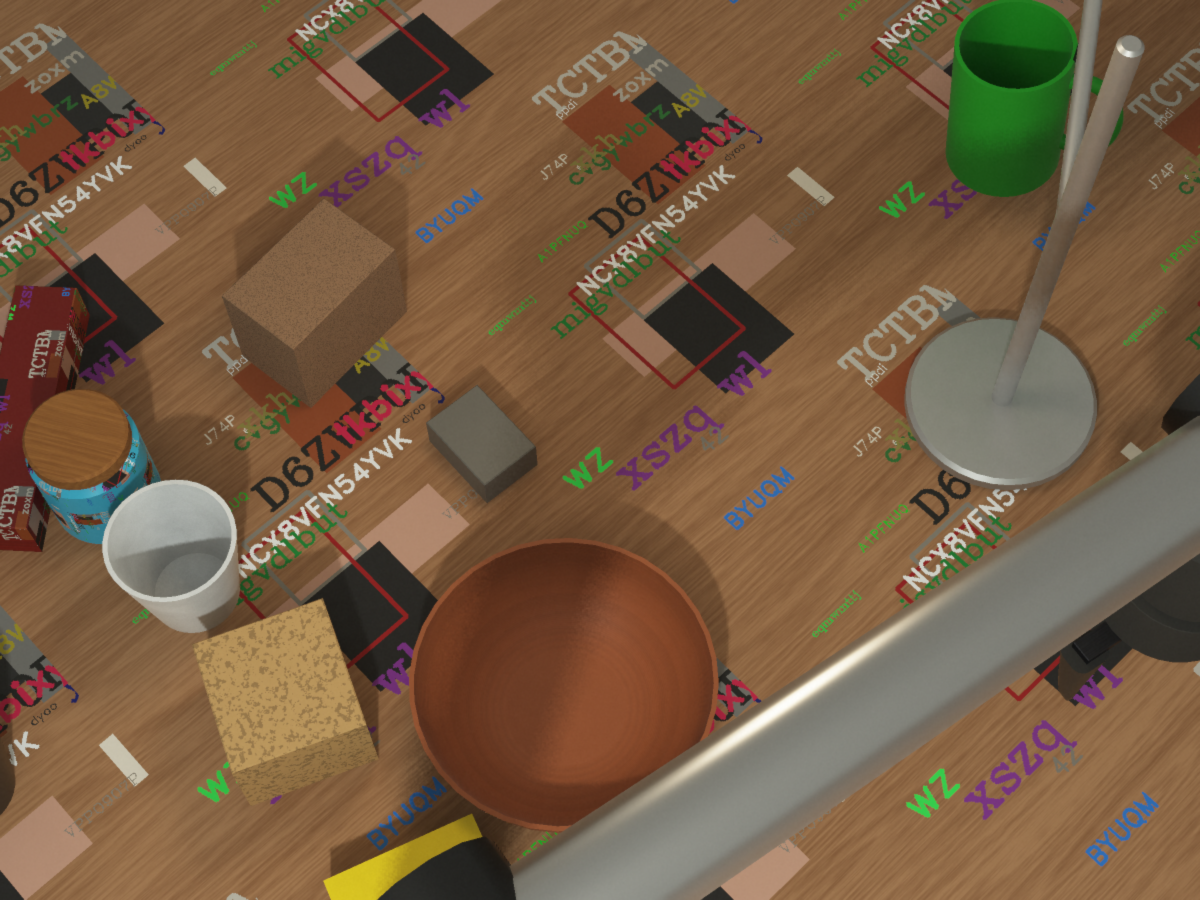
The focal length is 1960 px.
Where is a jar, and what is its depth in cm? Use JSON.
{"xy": [85, 459], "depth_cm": 122.6}
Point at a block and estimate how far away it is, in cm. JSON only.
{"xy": [482, 443], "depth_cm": 130.3}
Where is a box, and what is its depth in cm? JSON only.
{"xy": [316, 302], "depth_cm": 129.1}
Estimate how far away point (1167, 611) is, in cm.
97.2
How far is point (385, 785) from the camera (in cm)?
122.8
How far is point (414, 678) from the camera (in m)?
1.202
